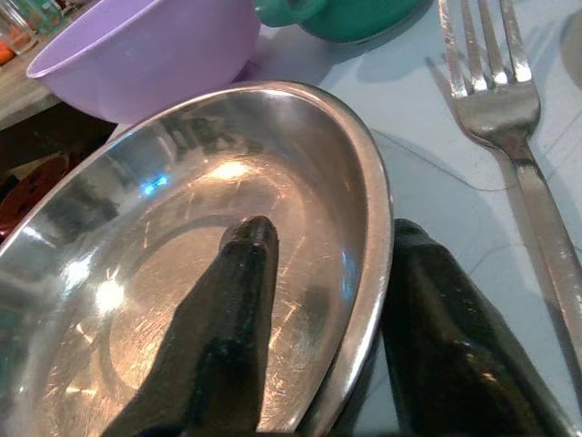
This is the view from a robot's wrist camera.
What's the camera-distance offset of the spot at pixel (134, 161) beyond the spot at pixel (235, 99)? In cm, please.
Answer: 2.9 centimetres
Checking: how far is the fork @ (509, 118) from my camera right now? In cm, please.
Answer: 11.2 centimetres
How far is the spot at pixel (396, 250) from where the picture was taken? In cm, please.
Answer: 8.7 centimetres
